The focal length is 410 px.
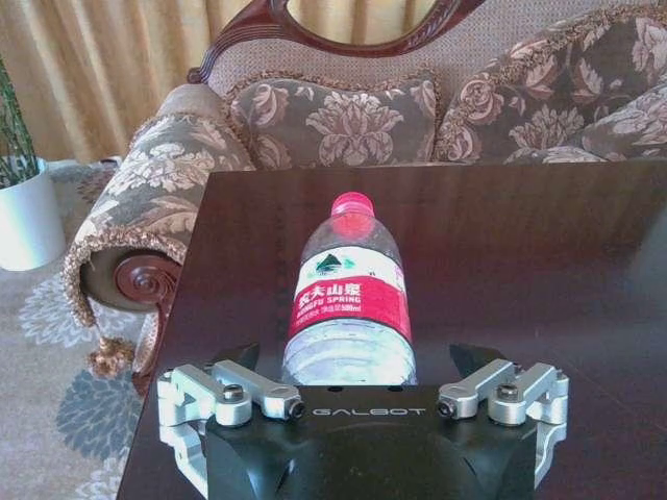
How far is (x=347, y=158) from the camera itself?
1.33m

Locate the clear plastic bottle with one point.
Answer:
(349, 302)

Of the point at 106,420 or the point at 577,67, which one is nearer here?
the point at 106,420

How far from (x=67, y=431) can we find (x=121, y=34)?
1631 mm

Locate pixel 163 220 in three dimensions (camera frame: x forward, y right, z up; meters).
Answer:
(0.754, -0.317, 0.065)

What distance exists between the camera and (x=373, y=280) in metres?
0.22

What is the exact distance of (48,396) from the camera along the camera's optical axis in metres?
1.14

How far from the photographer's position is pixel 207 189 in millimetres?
411

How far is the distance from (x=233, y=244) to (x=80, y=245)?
1.689 ft

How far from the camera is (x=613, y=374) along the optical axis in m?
0.24

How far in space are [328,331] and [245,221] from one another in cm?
20.1

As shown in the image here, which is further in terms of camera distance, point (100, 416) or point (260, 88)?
point (260, 88)

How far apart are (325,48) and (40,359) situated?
1365 mm

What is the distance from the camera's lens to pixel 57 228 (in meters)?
1.60

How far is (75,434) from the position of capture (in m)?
1.05

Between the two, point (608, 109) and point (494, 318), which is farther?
point (608, 109)

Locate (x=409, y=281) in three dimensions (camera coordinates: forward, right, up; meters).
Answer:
(0.302, 0.054, -0.019)

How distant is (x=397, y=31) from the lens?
74.37 inches
